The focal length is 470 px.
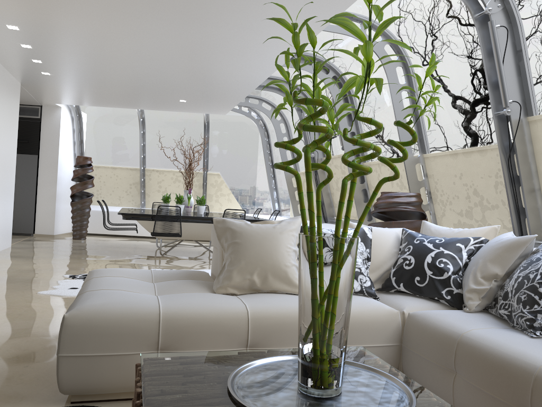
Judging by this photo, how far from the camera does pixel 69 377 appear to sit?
2224 mm

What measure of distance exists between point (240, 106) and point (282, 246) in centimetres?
809

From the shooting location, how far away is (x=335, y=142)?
805 centimetres

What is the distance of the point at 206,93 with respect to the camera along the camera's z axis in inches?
326

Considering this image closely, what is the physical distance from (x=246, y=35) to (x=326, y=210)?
4.11 m

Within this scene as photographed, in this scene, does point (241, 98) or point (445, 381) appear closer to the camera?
point (445, 381)

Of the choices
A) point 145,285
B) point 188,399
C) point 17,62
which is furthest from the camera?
point 17,62

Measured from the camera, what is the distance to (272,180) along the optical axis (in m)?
11.9

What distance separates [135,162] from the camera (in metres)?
11.7

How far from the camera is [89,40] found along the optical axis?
18.9 ft

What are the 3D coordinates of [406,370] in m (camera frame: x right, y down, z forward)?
(0.77, 0.95, 2.68)

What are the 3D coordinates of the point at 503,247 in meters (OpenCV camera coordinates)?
(1.32, 0.25, 2.66)

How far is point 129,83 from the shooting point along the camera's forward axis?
790 centimetres

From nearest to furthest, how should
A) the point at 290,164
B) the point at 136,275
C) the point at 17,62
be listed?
the point at 290,164 < the point at 136,275 < the point at 17,62

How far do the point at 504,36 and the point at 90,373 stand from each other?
4.10m

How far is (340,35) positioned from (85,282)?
4.51m

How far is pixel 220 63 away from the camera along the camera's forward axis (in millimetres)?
6398

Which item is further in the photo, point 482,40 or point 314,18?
point 314,18

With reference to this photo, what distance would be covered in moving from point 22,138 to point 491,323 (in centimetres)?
1057

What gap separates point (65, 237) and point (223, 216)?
5.13 m

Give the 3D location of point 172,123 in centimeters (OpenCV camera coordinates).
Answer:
(-240, -195, 1141)

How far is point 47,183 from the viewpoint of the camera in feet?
34.2

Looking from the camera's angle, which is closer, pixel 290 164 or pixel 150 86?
pixel 290 164
